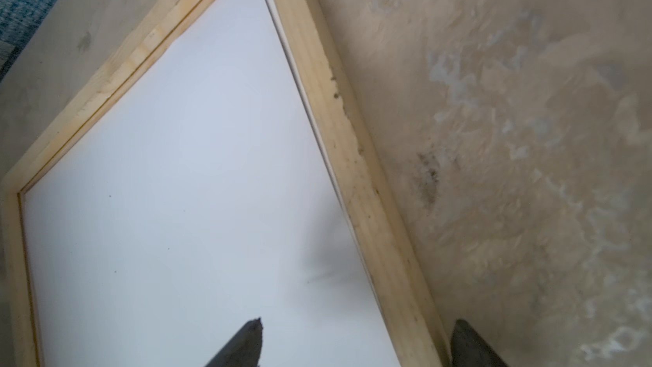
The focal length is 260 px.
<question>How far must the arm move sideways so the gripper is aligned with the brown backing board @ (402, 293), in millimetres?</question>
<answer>Right: 18 mm.</answer>
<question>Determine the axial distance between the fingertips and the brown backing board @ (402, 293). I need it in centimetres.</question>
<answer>0.8 cm.</answer>
